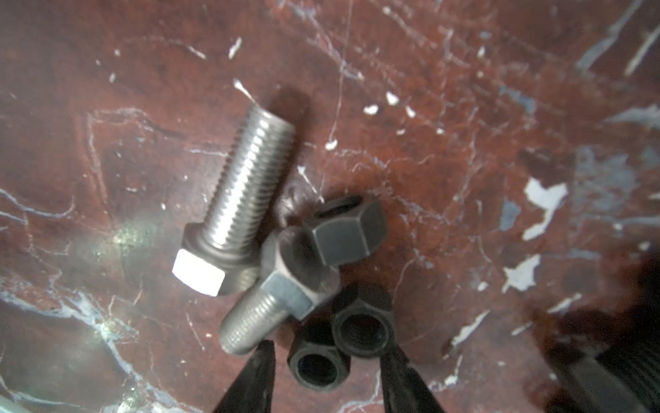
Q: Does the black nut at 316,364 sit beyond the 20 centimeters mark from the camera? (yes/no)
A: No
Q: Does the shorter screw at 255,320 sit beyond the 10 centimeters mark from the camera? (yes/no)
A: No
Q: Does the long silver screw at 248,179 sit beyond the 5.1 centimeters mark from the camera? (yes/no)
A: Yes
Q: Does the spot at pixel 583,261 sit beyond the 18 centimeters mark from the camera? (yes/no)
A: No
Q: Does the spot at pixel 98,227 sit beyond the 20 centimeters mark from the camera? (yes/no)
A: No
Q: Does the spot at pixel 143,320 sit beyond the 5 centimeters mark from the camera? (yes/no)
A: Yes
